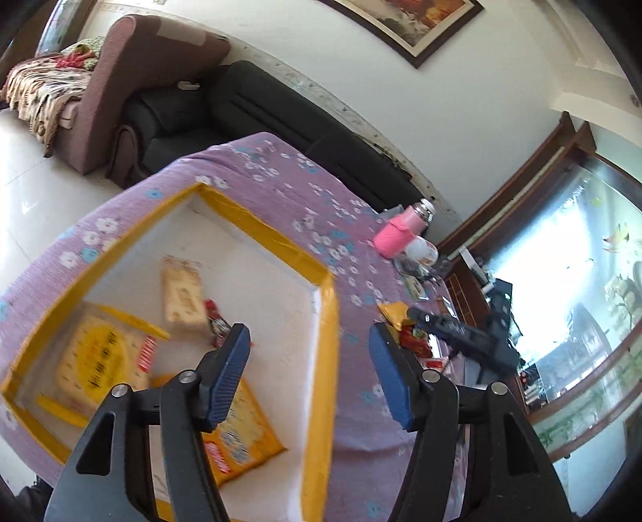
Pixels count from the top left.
Prompt: From the viewpoint of this shot, is the box near <329, 321> under 0.2 m away?
A: Yes
B: No
Response: B

Prompt: What distance is there between the dark sofa near <240, 108> and the pink flask near <397, 233>?
A: 2.61 m
B: 1.28 m
Response: B

Prompt: Give the depth of the dark sofa near <240, 108> relative to the camera.
A: 0.61 m
B: 1.26 m
Response: B

